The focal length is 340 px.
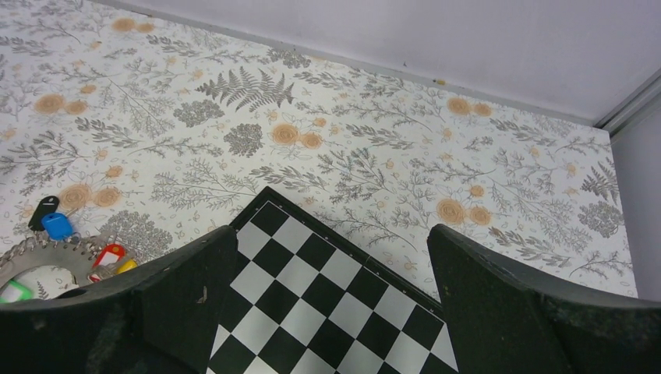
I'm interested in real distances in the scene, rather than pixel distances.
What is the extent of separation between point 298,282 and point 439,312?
160mm

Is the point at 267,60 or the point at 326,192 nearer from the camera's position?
the point at 326,192

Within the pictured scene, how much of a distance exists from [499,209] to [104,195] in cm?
53.0

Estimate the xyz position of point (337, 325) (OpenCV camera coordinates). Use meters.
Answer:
(0.004, 0.143, 0.358)

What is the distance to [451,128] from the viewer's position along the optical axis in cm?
53.4

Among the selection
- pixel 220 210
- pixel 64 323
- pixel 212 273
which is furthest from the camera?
pixel 220 210

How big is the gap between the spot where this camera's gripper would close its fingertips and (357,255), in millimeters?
256

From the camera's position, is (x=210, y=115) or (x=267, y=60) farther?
(x=267, y=60)

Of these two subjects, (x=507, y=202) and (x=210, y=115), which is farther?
(x=210, y=115)

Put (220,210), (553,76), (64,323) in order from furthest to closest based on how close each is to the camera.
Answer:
1. (553,76)
2. (220,210)
3. (64,323)

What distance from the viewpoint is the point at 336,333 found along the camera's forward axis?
1.162 ft

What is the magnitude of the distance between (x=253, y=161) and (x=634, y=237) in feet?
1.793

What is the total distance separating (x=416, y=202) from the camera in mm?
462

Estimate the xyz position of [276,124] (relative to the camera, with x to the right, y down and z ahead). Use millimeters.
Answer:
(-87, -101, 514)

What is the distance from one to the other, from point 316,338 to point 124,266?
0.237 meters

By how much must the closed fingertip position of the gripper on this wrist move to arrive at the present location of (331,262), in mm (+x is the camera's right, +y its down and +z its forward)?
(-2, 65, 243)

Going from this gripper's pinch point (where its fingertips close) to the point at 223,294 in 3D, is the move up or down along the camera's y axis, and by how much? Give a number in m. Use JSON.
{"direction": "down", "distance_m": 0.022}

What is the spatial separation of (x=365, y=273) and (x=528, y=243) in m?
0.229

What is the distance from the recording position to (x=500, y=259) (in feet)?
0.334

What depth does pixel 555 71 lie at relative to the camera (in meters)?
0.533

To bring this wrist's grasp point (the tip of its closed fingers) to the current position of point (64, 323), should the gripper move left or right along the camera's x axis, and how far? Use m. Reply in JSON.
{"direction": "left", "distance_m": 0.044}

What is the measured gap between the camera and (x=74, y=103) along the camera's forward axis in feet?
1.661

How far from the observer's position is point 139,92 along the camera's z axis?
1.726ft

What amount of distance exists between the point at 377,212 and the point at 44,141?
1.565 ft

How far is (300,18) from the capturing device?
0.580 meters

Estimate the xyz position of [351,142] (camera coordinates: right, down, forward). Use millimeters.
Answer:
(27, -73, 507)

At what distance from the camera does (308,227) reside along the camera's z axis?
1.350 feet
